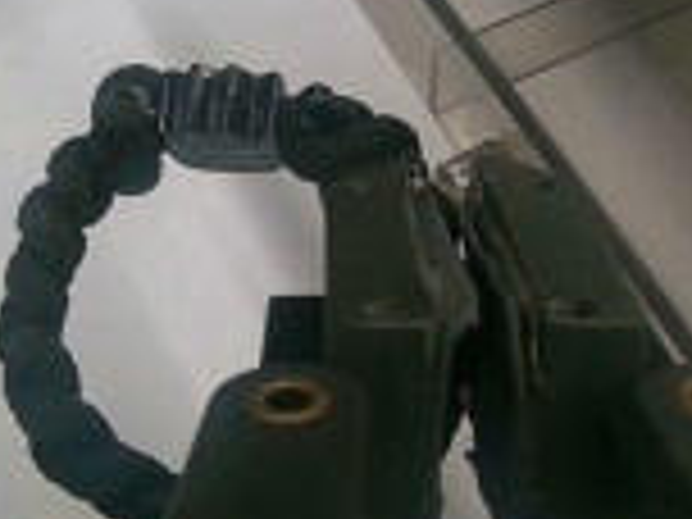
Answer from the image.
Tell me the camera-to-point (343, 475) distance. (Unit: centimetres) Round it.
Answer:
Roughly 7 centimetres from the viewpoint.
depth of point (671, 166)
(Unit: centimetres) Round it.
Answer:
Depth: 25 centimetres.
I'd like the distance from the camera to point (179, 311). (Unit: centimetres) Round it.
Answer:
Around 23 centimetres.
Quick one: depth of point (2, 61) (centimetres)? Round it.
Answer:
Its depth is about 26 centimetres.
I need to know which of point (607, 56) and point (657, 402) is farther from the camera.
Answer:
That would be point (607, 56).
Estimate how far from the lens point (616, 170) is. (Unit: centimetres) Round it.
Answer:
About 25 centimetres from the camera.
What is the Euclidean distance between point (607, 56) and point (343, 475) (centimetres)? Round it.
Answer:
That's roughly 22 centimetres.
